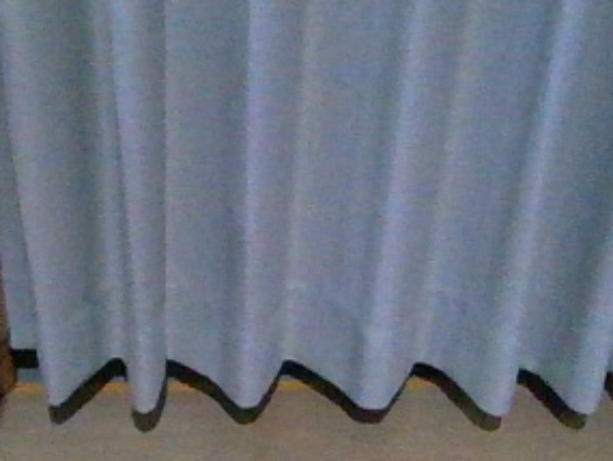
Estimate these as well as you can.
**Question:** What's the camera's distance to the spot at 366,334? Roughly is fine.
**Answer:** 96 cm

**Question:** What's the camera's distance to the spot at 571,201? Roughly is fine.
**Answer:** 92 cm

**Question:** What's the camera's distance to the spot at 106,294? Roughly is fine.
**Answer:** 95 cm

